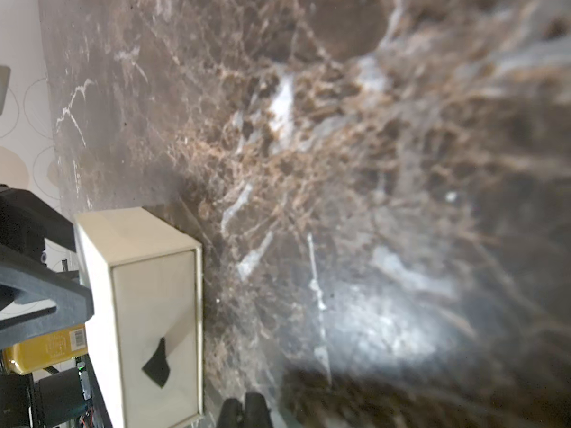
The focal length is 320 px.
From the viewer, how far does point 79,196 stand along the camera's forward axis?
1.152 feet

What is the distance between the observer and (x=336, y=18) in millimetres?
69

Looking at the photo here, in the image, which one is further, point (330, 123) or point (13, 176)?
point (13, 176)

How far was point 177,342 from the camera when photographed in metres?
0.125

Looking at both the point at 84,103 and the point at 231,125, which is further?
the point at 84,103

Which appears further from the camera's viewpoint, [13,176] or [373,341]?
[13,176]

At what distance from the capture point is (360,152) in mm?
68

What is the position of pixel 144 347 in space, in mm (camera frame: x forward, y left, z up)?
(115, 55, -48)

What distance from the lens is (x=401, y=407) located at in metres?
0.066

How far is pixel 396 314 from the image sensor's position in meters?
0.065

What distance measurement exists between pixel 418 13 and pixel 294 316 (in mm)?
67

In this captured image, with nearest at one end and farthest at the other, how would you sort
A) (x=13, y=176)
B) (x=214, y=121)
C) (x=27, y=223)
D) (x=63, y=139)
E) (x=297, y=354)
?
(x=297, y=354), (x=214, y=121), (x=27, y=223), (x=63, y=139), (x=13, y=176)

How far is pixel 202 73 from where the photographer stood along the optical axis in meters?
0.111

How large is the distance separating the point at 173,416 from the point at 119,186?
0.474 ft

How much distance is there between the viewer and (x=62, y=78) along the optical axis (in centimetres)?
34.3

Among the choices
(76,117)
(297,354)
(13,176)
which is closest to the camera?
(297,354)

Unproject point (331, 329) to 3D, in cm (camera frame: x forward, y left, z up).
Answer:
(7.8, -1.1, -2.6)

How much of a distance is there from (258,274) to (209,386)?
0.069 metres

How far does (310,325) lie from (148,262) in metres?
0.064

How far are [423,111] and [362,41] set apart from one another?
18 millimetres

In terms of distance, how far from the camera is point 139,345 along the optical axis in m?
0.114

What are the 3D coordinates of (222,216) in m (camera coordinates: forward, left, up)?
(0.110, 0.023, -0.001)

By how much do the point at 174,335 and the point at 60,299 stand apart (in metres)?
0.062
